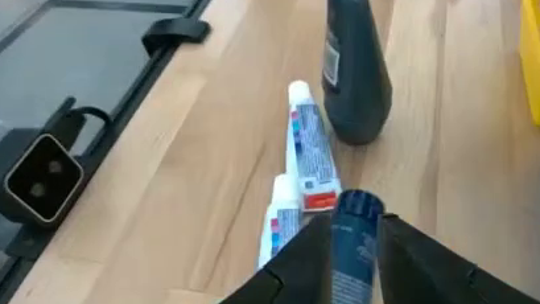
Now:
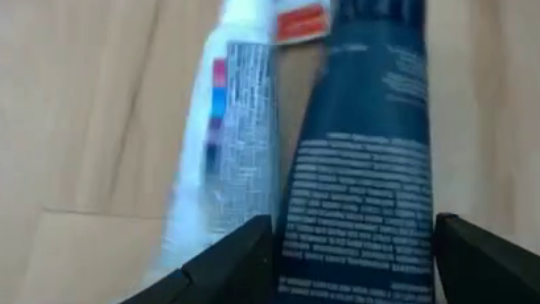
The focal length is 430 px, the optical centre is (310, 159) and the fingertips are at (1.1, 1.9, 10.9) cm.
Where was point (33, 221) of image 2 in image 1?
[166, 292]
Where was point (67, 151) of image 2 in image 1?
[188, 257]
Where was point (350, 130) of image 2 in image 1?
[340, 270]
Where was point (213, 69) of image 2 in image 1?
[271, 223]
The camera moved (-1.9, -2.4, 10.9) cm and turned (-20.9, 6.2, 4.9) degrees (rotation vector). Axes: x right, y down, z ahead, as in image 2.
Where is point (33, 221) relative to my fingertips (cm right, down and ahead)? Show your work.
Match in image 1: (166, 292)
Lens distortion: small
With the camera's turn undone = (166, 292) rotated by (20.9, -6.2, -4.9) degrees = (126, 147)
Parallax in x = 126 - 33 = 93 px
Pixels from centre = 126 - 310 = -184 px
Depth = (focal length * move right - pixels from centre * move ahead) / parallax = (430 * (-1.9) - (-184) * 10.9) / 93 = (-817 - (-2005.6)) / 93 = 1188.6 / 93 = 12.8 cm
Right of the camera = (x - centre x) * depth / focal length = (33 - 310) * 12.8 / 430 = -8.2 cm
Down from the camera = (y - centre y) * depth / focal length = (221 - 159) * 12.8 / 430 = 1.8 cm
Offset = (right, down, depth) - fingertips = (-8.2, 1.8, 12.8) - (1.1, 1.9, 10.9) = (-9.3, -0.1, 1.9) cm
Between the fingers? no
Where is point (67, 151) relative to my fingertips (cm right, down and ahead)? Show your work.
Match in image 1: (188, 257)
Lens distortion: small
With the camera's turn undone = (188, 257) rotated by (20.9, -6.2, -4.9) degrees = (141, 111)
Parallax in x = 141 - 67 = 74 px
Pixels from centre = 141 - 310 = -169 px
Depth = (focal length * move right - pixels from centre * move ahead) / parallax = (430 * (-1.9) - (-169) * 10.9) / 74 = (-817 - (-1842.1)) / 74 = 1025.1 / 74 = 13.9 cm
Right of the camera = (x - centre x) * depth / focal length = (67 - 310) * 13.9 / 430 = -7.9 cm
Down from the camera = (y - centre y) * depth / focal length = (151 - 159) * 13.9 / 430 = -0.3 cm
Offset = (right, down, depth) - fingertips = (-7.9, -0.3, 13.9) - (1.1, 1.9, 10.9) = (-9.0, -2.2, 3.0) cm
Between the fingers? no
